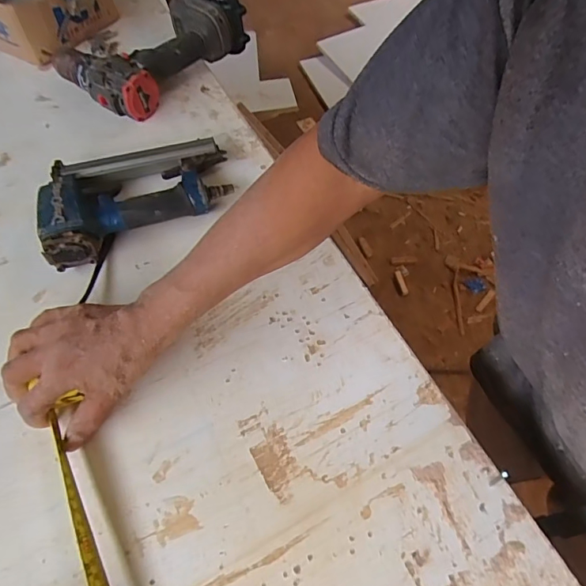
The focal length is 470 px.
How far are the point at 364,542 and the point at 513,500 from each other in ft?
0.42

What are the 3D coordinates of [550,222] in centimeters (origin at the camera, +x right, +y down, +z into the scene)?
(15.1, -4.1, 26.4)

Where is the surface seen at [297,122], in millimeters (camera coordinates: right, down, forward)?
(19, -643, 1746)

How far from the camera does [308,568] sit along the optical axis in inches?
14.11

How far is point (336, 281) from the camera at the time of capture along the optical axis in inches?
19.36

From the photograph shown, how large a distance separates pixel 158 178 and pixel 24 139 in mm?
187

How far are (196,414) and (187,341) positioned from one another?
0.245ft

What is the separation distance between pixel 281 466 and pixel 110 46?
0.66 metres

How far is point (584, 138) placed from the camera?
0.22 m

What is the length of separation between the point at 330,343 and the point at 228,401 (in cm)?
11.0

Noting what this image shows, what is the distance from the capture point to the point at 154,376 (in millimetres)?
442

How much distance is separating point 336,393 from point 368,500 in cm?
9.3

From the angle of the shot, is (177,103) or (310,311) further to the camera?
(177,103)

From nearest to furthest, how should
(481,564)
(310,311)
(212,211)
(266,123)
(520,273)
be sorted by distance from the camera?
(520,273), (481,564), (310,311), (212,211), (266,123)

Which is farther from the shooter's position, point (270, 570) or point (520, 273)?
point (270, 570)

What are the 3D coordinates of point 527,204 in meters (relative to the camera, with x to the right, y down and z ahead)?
(0.138, -0.052, 0.267)

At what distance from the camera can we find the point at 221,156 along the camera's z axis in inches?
22.25

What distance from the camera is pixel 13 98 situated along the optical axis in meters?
0.64

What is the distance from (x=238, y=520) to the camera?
37.7 centimetres

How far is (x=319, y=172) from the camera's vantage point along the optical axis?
0.35 m

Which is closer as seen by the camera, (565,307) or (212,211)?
(565,307)

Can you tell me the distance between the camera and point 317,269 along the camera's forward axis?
1.637 feet

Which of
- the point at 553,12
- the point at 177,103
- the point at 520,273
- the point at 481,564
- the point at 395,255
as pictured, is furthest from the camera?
the point at 395,255
